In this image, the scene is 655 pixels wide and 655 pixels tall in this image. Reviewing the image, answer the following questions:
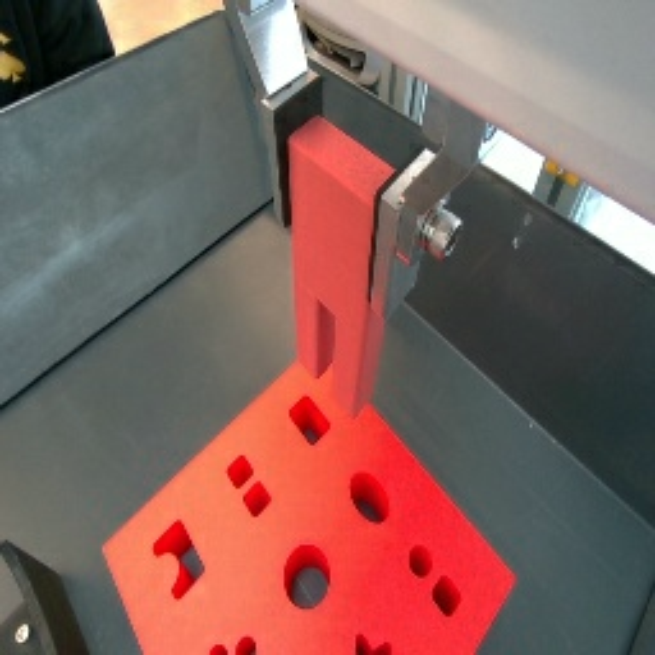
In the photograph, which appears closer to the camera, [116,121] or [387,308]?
[387,308]

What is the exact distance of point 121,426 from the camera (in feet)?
1.377

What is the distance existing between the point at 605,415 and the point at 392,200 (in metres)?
0.357

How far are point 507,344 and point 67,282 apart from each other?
0.491 m

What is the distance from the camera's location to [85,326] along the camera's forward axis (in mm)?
465

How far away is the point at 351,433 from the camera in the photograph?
35.8 centimetres

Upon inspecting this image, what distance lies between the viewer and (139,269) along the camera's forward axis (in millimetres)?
495

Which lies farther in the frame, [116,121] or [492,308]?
[116,121]

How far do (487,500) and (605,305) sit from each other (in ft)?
0.542

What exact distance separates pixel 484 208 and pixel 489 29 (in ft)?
1.107

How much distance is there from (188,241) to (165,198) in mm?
50

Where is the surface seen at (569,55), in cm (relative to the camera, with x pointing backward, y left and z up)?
(-6.0, -3.8, 3.1)

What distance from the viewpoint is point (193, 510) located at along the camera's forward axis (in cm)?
32.8

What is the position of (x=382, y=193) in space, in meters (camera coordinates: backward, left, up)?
(-0.115, -0.018, 0.029)

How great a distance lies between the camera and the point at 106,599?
34.3 centimetres

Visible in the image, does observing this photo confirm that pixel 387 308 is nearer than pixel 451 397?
Yes

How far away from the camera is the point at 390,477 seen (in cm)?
33.9

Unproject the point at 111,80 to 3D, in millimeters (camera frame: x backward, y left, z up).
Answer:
(-488, 258, 229)

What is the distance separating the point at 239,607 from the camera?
0.963 ft

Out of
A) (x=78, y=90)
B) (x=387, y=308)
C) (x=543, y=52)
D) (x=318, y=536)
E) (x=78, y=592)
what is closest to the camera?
(x=543, y=52)

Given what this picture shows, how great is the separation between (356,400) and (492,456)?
27.7 centimetres

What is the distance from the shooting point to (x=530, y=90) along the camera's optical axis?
6.5 centimetres

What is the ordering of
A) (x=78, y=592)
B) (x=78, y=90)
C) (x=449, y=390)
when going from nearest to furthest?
(x=78, y=592) → (x=449, y=390) → (x=78, y=90)
